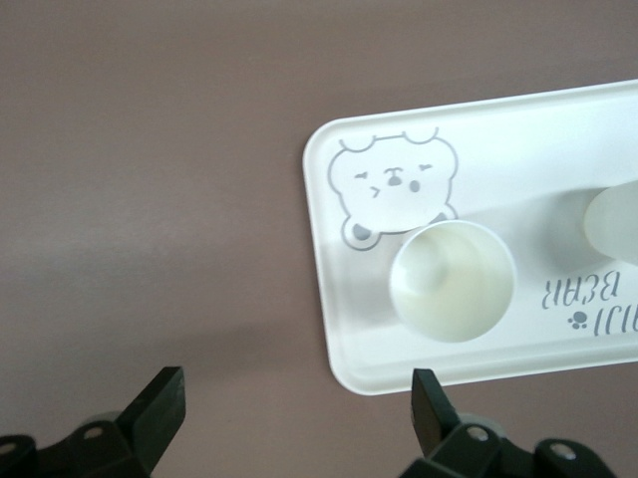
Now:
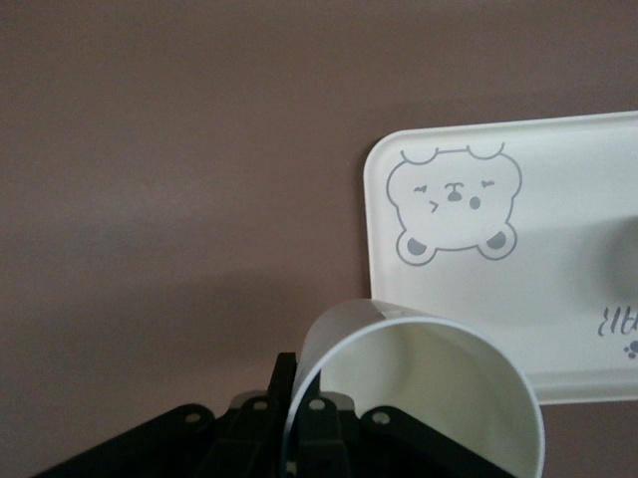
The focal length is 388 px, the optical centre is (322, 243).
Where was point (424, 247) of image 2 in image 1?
[369, 232]
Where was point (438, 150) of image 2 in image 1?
[375, 137]
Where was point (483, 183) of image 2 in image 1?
[421, 167]
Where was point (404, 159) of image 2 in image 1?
[343, 148]
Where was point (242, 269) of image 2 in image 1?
[193, 264]
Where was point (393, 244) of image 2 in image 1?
[338, 231]
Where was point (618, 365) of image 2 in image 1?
[563, 337]
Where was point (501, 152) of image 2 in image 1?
[436, 136]
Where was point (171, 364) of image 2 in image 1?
[128, 364]
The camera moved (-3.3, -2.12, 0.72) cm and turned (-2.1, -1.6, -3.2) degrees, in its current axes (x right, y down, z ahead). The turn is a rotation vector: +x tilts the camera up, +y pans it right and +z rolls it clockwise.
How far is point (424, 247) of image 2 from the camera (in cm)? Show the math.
Match in image 1: (369, 232)
Lens distortion: small
With the camera's turn undone = (369, 232) rotated by (2.1, 1.6, 3.2) degrees = (381, 221)
Parallax in x = 381 - 424 = -43 px
Pixels from centre = 381 - 322 = 59 px
Depth = (focal length * move right - pixels from centre * move ahead) / parallax = (388 * (-3.3) - 59 * 0.72) / (-43) = (-1280.4 - 42.48) / (-43) = -1322.88 / (-43) = 30.8 cm
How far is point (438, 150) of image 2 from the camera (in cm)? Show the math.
Match in image 1: (375, 137)
Lens distortion: small
With the camera's turn undone = (375, 137) rotated by (2.1, 1.6, 3.2) degrees = (393, 125)
Parallax in x = 393 - 438 = -45 px
Pixels from centre = 393 - 322 = 71 px
Depth = (focal length * move right - pixels from centre * move ahead) / parallax = (388 * (-3.3) - 71 * 0.72) / (-45) = (-1280.4 - 51.12) / (-45) = -1331.52 / (-45) = 29.6 cm
